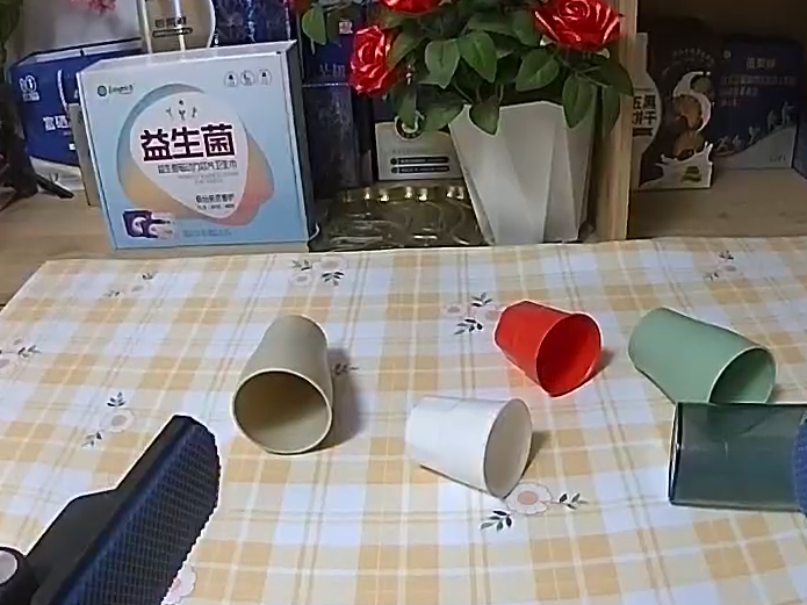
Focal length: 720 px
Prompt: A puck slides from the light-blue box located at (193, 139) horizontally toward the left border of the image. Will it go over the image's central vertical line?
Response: no

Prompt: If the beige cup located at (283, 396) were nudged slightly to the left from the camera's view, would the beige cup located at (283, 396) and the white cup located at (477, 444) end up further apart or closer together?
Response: further apart

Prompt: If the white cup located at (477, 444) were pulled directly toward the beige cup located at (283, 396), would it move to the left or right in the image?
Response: left

